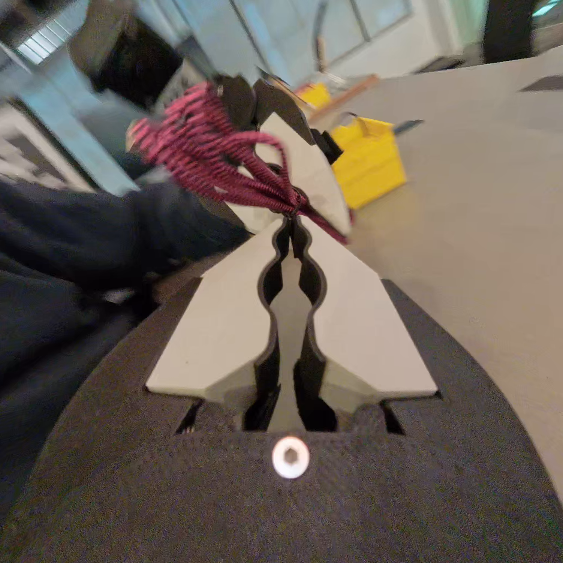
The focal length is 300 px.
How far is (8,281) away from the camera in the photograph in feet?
0.973

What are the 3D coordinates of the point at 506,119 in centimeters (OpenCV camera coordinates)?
(38.6, -27.9, 47.9)

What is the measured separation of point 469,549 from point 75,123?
6.001 metres

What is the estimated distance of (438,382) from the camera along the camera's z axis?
67 millimetres

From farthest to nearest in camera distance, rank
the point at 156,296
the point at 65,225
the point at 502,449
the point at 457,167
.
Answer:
the point at 156,296
the point at 457,167
the point at 65,225
the point at 502,449

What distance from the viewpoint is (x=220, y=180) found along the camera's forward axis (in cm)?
10.6

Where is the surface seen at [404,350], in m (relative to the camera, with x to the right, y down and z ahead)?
(0.030, 0.016, 0.074)

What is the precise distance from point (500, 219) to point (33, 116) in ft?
3.135

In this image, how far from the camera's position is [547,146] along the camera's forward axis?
37.0 centimetres

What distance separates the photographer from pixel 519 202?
325mm

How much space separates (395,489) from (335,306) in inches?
1.73

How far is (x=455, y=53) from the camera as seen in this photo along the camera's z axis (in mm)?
3946

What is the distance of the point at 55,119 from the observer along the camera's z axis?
4383 millimetres

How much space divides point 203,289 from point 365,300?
0.156 ft

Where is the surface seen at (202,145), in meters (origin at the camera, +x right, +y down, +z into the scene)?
(-0.024, -0.043, 0.091)

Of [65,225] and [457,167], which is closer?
[65,225]

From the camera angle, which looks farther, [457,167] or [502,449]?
[457,167]

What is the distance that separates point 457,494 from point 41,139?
957 mm

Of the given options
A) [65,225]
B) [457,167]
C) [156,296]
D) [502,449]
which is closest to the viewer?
[502,449]

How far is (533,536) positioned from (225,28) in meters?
5.532

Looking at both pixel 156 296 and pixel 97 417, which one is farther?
pixel 156 296

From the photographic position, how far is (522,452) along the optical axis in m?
0.056

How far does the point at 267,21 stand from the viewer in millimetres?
4015
